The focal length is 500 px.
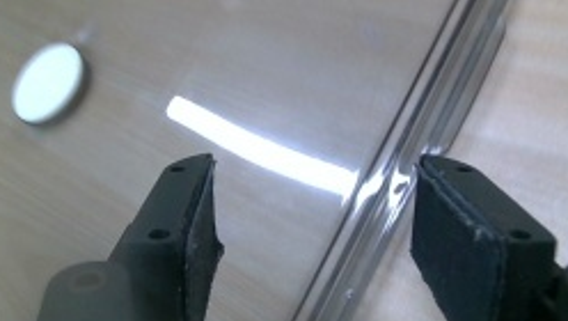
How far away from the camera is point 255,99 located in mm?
164

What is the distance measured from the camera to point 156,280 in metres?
0.072

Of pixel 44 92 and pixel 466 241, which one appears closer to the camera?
pixel 466 241

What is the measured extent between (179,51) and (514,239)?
14.6cm

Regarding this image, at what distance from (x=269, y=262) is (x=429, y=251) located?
0.194 feet

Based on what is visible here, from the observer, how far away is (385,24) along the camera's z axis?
0.505 ft

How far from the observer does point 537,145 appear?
0.124 metres

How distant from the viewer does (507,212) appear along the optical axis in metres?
0.077

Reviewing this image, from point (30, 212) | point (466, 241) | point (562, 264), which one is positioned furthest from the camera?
point (30, 212)

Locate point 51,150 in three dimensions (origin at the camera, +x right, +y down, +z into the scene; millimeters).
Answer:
(-93, -4, 196)

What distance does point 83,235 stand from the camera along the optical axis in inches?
6.84

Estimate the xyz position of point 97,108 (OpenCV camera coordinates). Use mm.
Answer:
(-74, -20, 194)

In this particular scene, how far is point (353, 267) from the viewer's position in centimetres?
13.2

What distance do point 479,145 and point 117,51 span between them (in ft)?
0.472

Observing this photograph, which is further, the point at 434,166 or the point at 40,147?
the point at 40,147

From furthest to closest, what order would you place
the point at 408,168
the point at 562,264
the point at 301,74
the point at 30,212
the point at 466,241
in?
1. the point at 30,212
2. the point at 301,74
3. the point at 408,168
4. the point at 562,264
5. the point at 466,241

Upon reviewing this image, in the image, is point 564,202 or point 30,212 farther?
point 30,212

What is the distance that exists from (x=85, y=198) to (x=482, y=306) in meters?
0.146

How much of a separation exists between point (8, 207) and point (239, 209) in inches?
4.17

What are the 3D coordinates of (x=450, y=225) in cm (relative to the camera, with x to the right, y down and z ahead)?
(2.8, 1.1, 8.5)

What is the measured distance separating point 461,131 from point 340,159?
0.110 ft

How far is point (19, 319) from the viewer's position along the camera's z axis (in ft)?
0.563

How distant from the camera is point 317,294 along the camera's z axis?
0.133 meters
